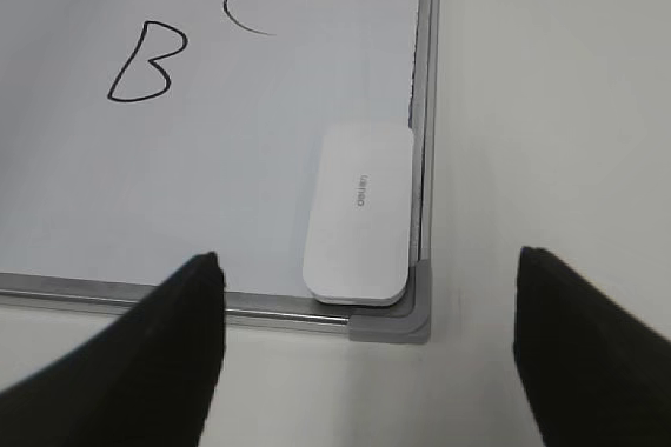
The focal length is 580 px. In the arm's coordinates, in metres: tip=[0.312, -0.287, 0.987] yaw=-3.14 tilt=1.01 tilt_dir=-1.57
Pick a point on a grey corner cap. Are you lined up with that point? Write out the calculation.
Grey corner cap: pixel (414, 321)
Going straight down, the gripper lands at: (361, 445)
Offset right in the picture: about 0.030 m
Offset up in the picture: about 0.061 m
Picture right, in the arm's axes = (cos(yaw), sin(yaw)) = (cos(-3.14), sin(-3.14)) = (-1.000, -0.002)
Picture up, in the arm's axes = (-sin(yaw), cos(yaw)) = (0.002, -1.000)
Move = offset right * picture right + offset up * picture up = 0.030 * (-1.000, -0.002) + 0.061 * (0.002, -1.000) = (-0.030, -0.061) m
Target = tip + move = (0.312, -0.287) + (-0.030, -0.061) = (0.282, -0.348) m
Distance to move = sqrt((-0.030)^2 + (-0.061)^2) = 0.068 m
Lined up (within 0.02 m)? 0.068 >= 0.02, so no
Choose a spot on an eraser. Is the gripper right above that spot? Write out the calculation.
Eraser: pixel (360, 211)
Going straight down, the gripper lands at: (361, 445)
Offset right in the picture: about 0.000 m
Offset up in the picture: about 0.132 m
Picture right, in the arm's axes = (cos(yaw), sin(yaw)) = (cos(-3.14), sin(-3.14)) = (-1.000, -0.002)
Picture up, in the arm's axes = (-sin(yaw), cos(yaw)) = (0.002, -1.000)
Move = offset right * picture right + offset up * picture up = 0.000 * (-1.000, -0.002) + 0.132 * (0.002, -1.000) = (0.000, -0.132) m
Target = tip + move = (0.312, -0.287) + (0.000, -0.132) = (0.312, -0.419) m
Distance to move = sqrt(0.000^2 + (-0.132)^2) = 0.132 m
Lined up (within 0.02 m)? 0.132 >= 0.02, so no
